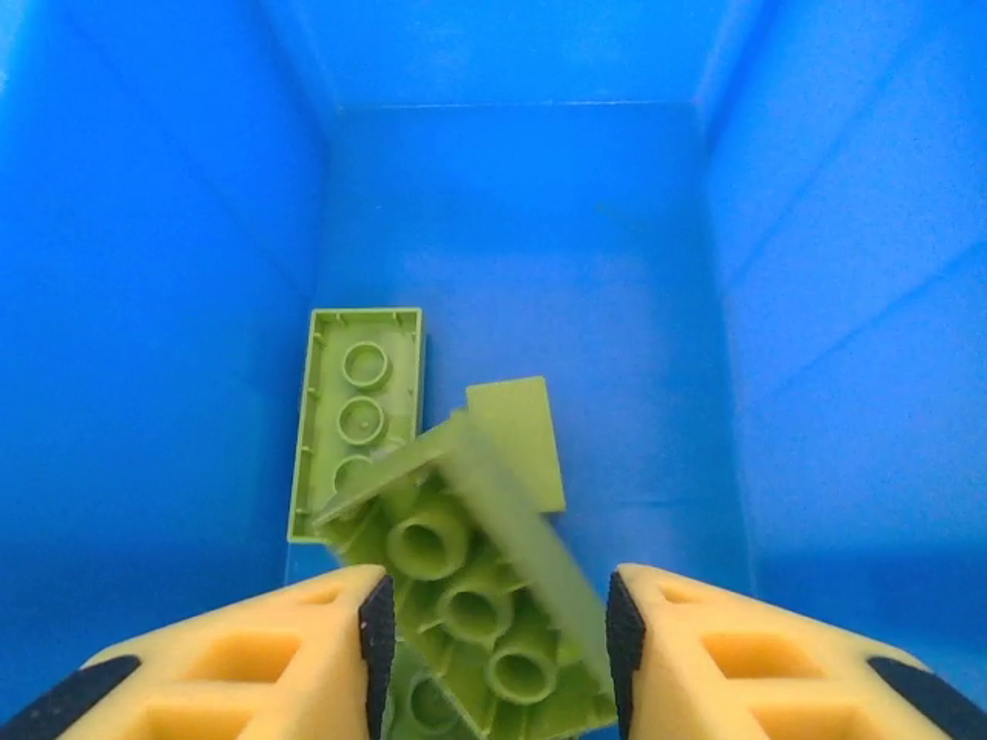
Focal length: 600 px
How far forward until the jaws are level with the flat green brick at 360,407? 7.1 cm
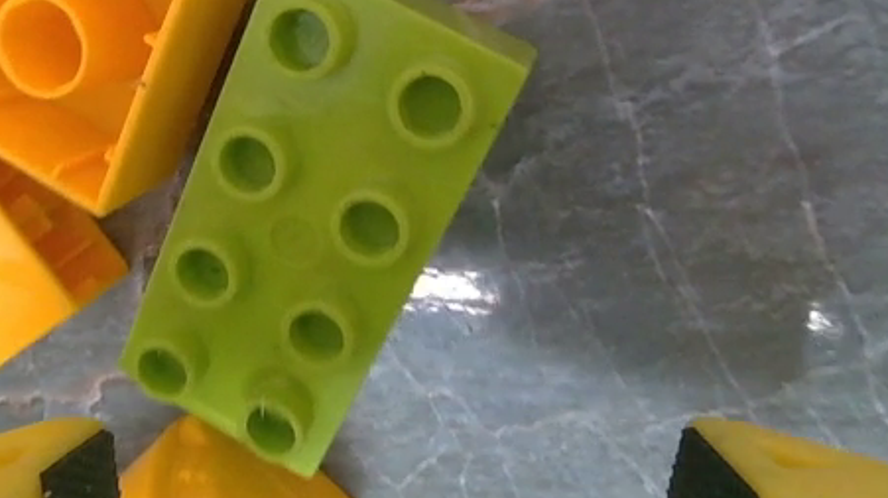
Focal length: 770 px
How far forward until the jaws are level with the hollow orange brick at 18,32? 2.3 cm
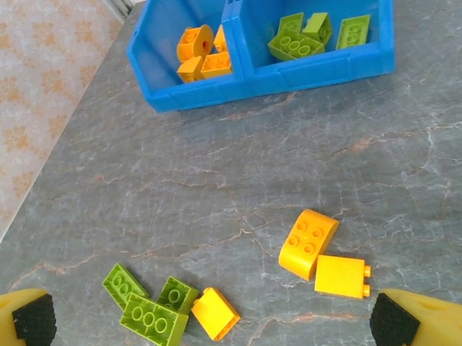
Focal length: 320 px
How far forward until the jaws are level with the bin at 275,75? 30.9 cm
